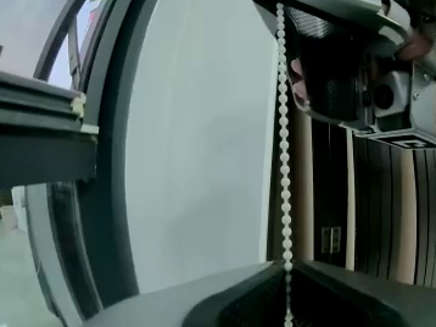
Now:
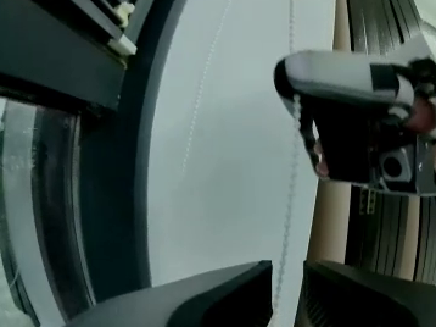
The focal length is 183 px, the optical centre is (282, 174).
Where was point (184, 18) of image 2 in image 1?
[136, 82]
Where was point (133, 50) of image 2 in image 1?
[95, 129]
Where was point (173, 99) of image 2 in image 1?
[136, 162]
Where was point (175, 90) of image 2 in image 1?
[136, 154]
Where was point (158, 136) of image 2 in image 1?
[130, 193]
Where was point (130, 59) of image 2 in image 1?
[97, 133]
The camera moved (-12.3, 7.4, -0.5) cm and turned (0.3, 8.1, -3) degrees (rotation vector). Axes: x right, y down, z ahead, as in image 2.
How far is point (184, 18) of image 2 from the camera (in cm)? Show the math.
In image 1: (136, 82)
Lens distortion: too large to triangulate
Depth ≈ 21.7 cm
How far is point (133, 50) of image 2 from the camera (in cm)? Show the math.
In image 1: (95, 129)
Lens distortion: too large to triangulate
Depth ≈ 17.1 cm
